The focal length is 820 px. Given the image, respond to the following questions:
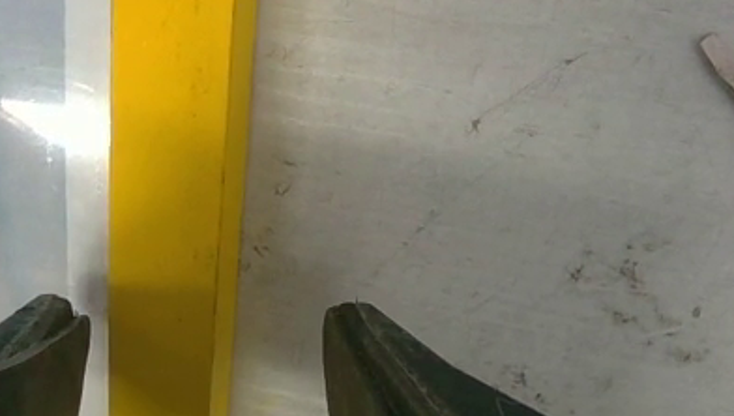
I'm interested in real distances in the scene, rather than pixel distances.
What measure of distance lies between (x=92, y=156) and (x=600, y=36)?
91 millimetres

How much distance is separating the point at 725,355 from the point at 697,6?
62 mm

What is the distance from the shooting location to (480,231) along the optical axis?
151mm

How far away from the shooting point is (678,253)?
0.150 metres

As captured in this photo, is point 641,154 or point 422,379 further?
point 641,154

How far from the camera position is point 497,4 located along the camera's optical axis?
13.7cm

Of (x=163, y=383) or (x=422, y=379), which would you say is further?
(x=163, y=383)

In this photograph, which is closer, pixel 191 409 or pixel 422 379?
pixel 422 379

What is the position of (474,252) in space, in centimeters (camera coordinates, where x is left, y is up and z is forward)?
(-1.8, -0.8, 15.2)

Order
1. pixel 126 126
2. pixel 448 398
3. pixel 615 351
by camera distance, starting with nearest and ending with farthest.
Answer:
pixel 448 398 < pixel 126 126 < pixel 615 351

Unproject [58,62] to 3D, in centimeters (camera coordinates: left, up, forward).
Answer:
(5.7, 2.7, 14.2)

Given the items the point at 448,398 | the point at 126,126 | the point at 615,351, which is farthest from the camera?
the point at 615,351

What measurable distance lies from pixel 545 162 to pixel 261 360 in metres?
0.066

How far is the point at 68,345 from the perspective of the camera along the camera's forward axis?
0.128 meters

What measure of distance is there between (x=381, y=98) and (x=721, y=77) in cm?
5.3

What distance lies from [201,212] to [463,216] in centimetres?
4.7

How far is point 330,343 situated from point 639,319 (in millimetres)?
55

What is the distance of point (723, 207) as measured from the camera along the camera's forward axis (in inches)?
5.79

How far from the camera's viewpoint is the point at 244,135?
142 mm

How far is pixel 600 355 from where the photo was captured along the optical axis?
15.8cm

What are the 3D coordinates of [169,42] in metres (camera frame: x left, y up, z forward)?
(0.031, 0.026, 0.126)

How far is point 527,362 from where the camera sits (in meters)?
0.159

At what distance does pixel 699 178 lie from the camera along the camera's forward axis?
0.146m
